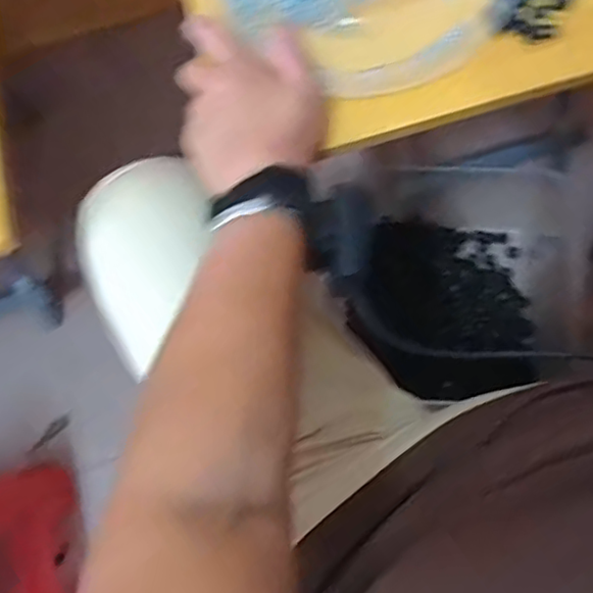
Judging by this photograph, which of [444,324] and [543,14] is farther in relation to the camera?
[444,324]

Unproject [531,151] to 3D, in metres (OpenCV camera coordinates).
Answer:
(0.334, -0.206, 0.880)

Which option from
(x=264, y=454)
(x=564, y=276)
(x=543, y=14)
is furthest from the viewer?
(x=564, y=276)

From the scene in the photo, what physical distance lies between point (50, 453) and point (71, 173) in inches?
19.12

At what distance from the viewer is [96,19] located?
87.7cm

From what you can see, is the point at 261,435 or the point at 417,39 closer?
the point at 261,435

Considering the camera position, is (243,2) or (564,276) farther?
(564,276)

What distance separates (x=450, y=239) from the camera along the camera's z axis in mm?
933

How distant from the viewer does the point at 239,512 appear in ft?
0.90

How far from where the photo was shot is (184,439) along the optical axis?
284mm

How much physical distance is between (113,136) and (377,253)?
56.0 cm

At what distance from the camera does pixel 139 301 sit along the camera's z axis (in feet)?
1.59

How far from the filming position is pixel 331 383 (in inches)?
18.49

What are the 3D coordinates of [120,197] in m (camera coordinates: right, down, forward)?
(-0.128, -0.074, 0.489)

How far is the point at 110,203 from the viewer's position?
1.592ft

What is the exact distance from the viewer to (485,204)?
91.4 cm

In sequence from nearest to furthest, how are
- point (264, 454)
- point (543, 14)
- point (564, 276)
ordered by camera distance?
point (264, 454) < point (543, 14) < point (564, 276)

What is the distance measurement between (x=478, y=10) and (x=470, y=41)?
26mm

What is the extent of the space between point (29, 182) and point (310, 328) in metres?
0.83

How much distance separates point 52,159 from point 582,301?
0.90 m

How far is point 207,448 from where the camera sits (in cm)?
28.6

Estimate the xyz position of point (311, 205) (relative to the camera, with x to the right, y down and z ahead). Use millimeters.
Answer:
(10, -58, 411)

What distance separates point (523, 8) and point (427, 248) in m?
0.51
